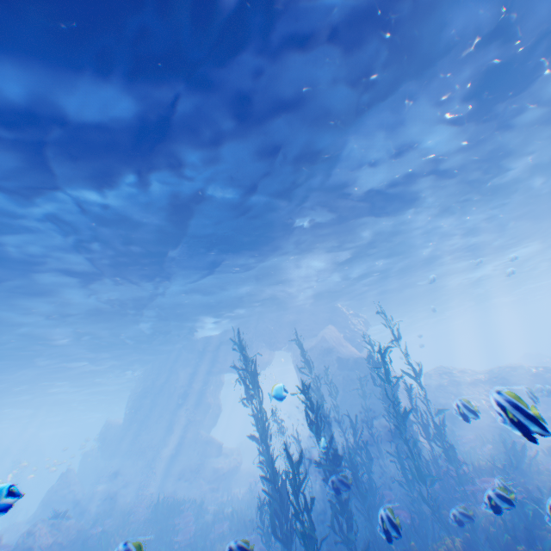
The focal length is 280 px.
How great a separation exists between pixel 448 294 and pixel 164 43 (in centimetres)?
3664

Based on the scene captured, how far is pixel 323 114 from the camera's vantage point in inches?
325

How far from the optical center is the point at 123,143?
7617 millimetres

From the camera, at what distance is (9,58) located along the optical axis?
555cm

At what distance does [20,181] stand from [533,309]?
3768 inches

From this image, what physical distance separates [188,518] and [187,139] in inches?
737

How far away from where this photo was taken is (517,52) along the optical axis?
795 cm

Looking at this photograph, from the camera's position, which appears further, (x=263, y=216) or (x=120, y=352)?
(x=120, y=352)

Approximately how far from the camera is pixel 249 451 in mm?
34844

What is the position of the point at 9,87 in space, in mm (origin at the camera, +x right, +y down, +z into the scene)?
(-5739, -4065, 5953)

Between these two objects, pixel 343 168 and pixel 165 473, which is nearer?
pixel 343 168

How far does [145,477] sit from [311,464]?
13797 mm

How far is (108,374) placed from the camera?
29.1 m

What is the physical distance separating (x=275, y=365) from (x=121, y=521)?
37.1 meters

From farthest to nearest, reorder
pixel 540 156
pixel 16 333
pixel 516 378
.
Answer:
1. pixel 516 378
2. pixel 16 333
3. pixel 540 156

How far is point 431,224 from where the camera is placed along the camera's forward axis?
16.1 meters

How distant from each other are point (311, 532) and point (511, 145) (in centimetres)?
1543

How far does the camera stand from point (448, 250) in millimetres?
20328

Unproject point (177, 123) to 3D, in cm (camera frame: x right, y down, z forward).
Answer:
(-265, -413, 748)

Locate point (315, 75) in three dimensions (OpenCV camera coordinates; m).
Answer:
(1.05, -5.24, 7.21)

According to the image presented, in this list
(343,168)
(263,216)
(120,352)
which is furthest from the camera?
(120,352)

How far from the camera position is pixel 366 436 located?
16.3 metres

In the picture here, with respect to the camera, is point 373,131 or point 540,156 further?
point 540,156
